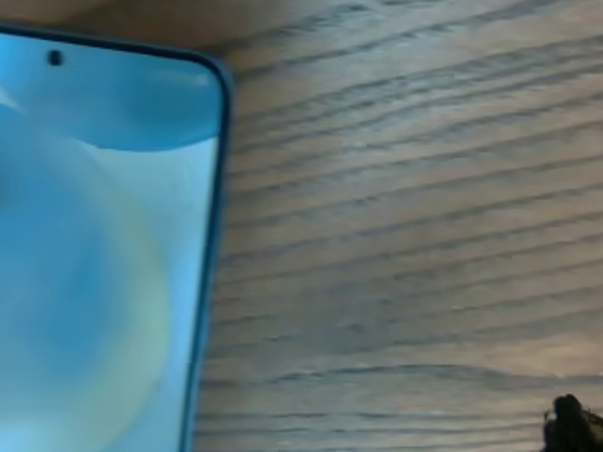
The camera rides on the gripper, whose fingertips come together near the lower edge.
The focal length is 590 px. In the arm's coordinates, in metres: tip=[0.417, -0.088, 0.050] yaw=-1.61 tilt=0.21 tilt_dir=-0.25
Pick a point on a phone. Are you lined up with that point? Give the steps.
Phone: at (53, 127)
Where the gripper would land: (256, 304)
Offset right in the picture ≈ -0.044 m
Offset up in the picture ≈ 0.045 m
Picture right, in the arm's axes = (cos(yaw), sin(yaw)) = (cos(-1.61), sin(-1.61)) = (-0.039, -0.999)
Picture up, in the arm's axes = (-sin(yaw), cos(yaw)) = (0.999, -0.039)
Move = offset right × picture right + offset up × picture up = -0.044 × (-0.039, -0.999) + 0.045 × (0.999, -0.039) = (0.047, 0.042) m
New position = tip + move = (0.417, -0.088) + (0.047, 0.042) = (0.464, -0.046) m
Distance to move = √(0.047² + 0.042²) = 0.063 m
Lined up (within 0.02 m)? 0.063 ≥ 0.02, so no
